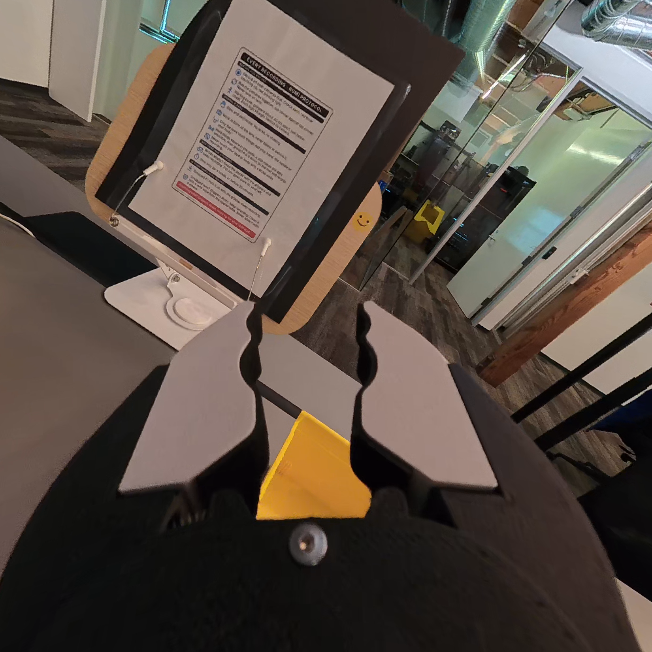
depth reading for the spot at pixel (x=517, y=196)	4984 millimeters
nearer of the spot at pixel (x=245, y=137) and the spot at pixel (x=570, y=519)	the spot at pixel (x=570, y=519)
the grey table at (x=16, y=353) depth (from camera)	345 millimeters
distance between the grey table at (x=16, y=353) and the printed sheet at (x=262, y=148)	369 millimeters
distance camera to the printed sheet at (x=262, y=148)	376 millimeters
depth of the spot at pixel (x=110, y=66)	2686 millimeters
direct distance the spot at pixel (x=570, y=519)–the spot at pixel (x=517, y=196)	6039 millimeters
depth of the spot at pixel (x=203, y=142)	379 millimeters
